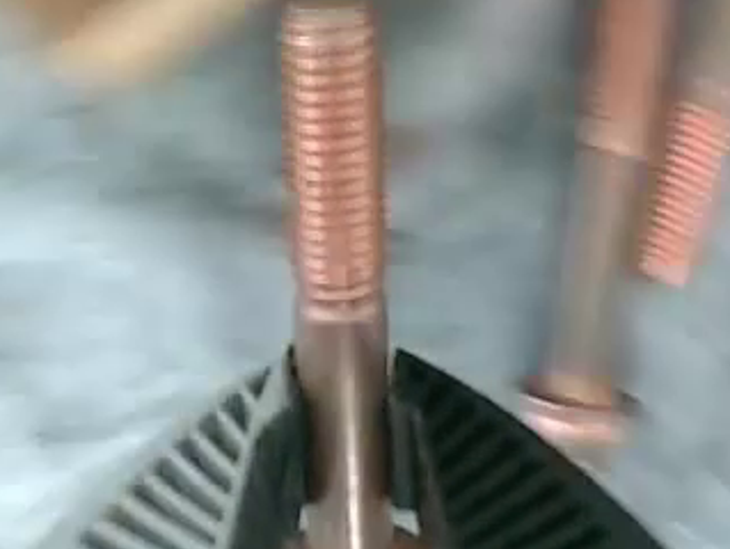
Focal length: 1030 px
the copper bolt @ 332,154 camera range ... 11.3 cm.
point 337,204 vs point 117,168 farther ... Point 117,168.
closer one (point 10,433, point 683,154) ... Point 683,154.
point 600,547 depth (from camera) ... 9.3 cm.
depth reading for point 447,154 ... 15.9 cm.
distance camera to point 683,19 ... 15.2 cm.
